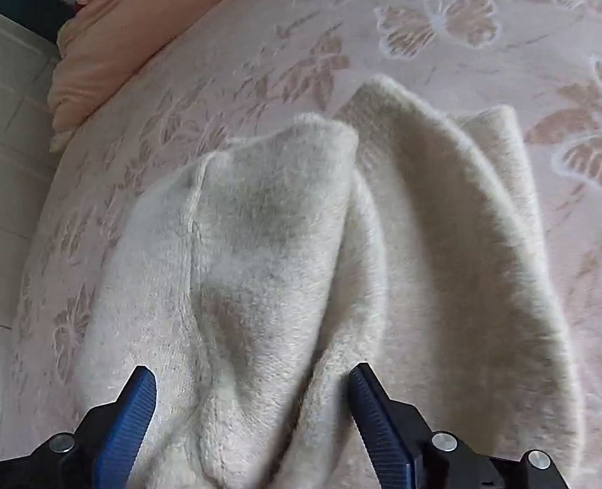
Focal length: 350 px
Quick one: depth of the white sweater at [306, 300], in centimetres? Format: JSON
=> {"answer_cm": 13.4}
